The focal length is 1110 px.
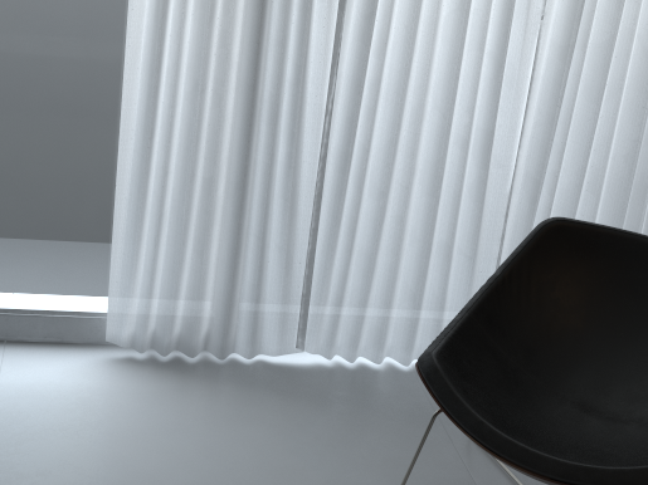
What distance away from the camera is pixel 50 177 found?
3.34m

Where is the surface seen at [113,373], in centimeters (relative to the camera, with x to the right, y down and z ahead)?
(-63, 40, 334)

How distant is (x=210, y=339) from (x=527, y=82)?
126cm

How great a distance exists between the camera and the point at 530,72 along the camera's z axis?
11.1 feet

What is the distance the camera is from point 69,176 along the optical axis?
3.35 metres

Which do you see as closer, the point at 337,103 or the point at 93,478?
the point at 93,478

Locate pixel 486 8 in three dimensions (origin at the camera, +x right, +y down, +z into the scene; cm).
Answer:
(48, -69, 327)

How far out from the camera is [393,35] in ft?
10.8

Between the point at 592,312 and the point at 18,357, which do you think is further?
the point at 18,357

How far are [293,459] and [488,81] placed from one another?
1.26m

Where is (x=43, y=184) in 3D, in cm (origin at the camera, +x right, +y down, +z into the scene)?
(-86, -18, 334)

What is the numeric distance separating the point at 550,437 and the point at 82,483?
1157 millimetres

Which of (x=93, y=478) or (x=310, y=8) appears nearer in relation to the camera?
(x=93, y=478)

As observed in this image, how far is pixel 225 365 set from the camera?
350cm

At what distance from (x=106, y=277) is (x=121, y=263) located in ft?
0.51

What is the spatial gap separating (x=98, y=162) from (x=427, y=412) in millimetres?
1246

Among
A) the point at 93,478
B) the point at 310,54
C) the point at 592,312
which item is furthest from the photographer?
the point at 310,54

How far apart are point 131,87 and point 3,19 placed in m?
0.42

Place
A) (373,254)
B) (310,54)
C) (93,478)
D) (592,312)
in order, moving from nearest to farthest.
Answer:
(93,478) → (592,312) → (310,54) → (373,254)

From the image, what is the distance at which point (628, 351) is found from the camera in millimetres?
2962

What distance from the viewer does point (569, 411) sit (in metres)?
2.86

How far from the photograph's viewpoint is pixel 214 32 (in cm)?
316

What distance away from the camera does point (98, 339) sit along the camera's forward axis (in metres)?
3.50
